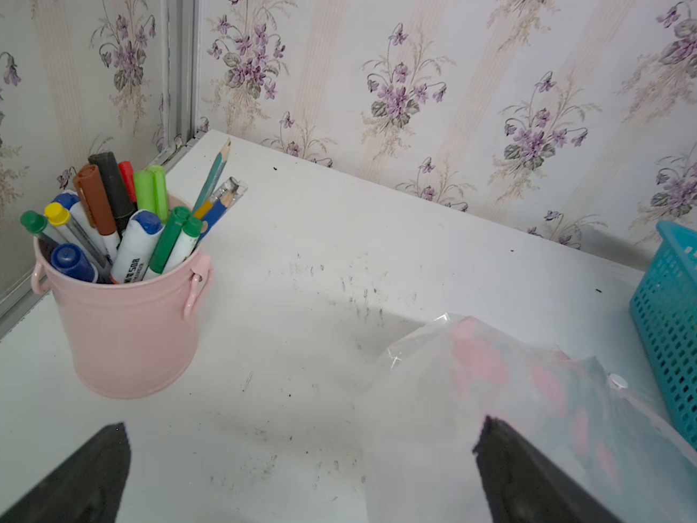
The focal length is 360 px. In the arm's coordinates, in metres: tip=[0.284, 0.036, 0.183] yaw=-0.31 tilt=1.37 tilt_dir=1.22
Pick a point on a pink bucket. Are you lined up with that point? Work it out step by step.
Pink bucket: pixel (133, 321)
Going straight down, the gripper lands: below the image
Error right in the image ~ -0.086 m
Error up in the image ~ 0.093 m
Image right, in the arm's axes = (cos(yaw), sin(yaw)) = (cos(-0.31), sin(-0.31)) = (0.952, -0.305)
Image up, in the arm's axes = (-sin(yaw), cos(yaw)) = (0.305, 0.952)
Move = error right * image right + error up * image up = -0.086 * (0.952, -0.305) + 0.093 * (0.305, 0.952) = (-0.054, 0.115) m
New position = tip + move = (0.284, 0.036) + (-0.054, 0.115) = (0.230, 0.151) m
Distance to move = sqrt((-0.054)**2 + 0.115**2) = 0.127 m
Lined up (within 0.02 m)? 0.127 >= 0.02, so no
